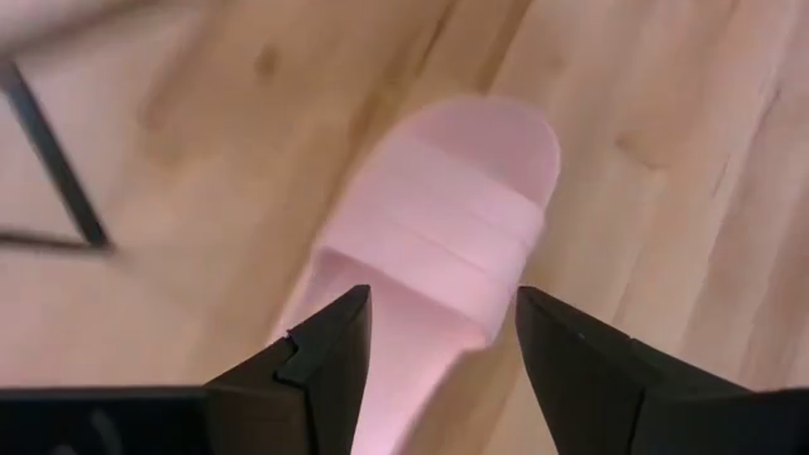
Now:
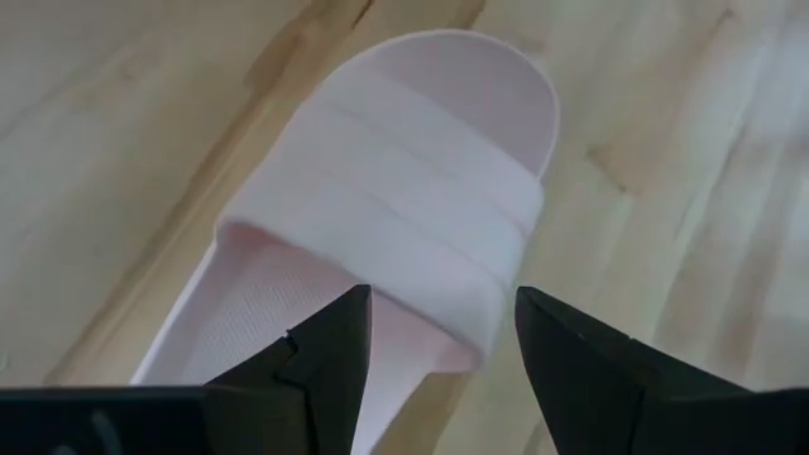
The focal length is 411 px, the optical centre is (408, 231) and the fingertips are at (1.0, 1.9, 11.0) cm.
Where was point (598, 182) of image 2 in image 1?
[628, 166]
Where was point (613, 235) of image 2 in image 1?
[648, 209]
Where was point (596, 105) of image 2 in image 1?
[618, 101]
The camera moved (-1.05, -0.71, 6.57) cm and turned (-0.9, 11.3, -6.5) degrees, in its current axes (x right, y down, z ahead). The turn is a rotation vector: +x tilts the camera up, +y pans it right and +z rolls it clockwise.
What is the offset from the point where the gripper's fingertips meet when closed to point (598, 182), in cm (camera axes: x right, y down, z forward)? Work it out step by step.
Same point in image 1: (628, 166)
Lens distortion: small
With the camera's turn undone = (628, 166) rotated by (0.9, -11.3, 6.5) degrees = (539, 184)
Shift in x = 539 - 598 = -59 px
Pixels from centre = 539 - 408 = 131 px
Depth = (focal length * move right - pixels from centre * move ahead) / shift = (411 * (-1.05) - 131 * 6.57) / (-59) = (-431.55 - 860.67) / (-59) = -1292.22 / (-59) = 21.9 cm
Right of the camera = (x - centre x) * depth / focal length = (598 - 408) * 21.9 / 411 = 10.1 cm
Down from the camera = (y - centre y) * depth / focal length = (182 - 231) * 21.9 / 411 = -2.6 cm
Offset = (right, down, depth) - fingertips = (10.1, -2.6, 21.9) - (1.0, 1.9, 11.0) = (9.1, -4.5, 10.9) cm
If I closed now, would that point be between the fingertips? no
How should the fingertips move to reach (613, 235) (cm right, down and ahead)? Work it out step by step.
Same point in image 1: (648, 209)
Lens distortion: small
With the camera's turn undone = (648, 209) rotated by (0.9, -11.3, 6.5) degrees = (551, 225)
Shift in x = 551 - 613 = -62 px
Pixels from centre = 551 - 408 = 143 px
Depth = (focal length * move right - pixels from centre * move ahead) / shift = (411 * (-1.05) - 143 * 6.57) / (-62) = (-431.55 - 939.51) / (-62) = -1371.06 / (-62) = 22.1 cm
Right of the camera = (x - centre x) * depth / focal length = (613 - 408) * 22.1 / 411 = 11.0 cm
Down from the camera = (y - centre y) * depth / focal length = (235 - 231) * 22.1 / 411 = 0.2 cm
Offset = (right, down, depth) - fingertips = (11.0, 0.2, 22.1) - (1.0, 1.9, 11.0) = (10.0, -1.7, 11.1) cm
If I closed now, would that point be between the fingertips? no
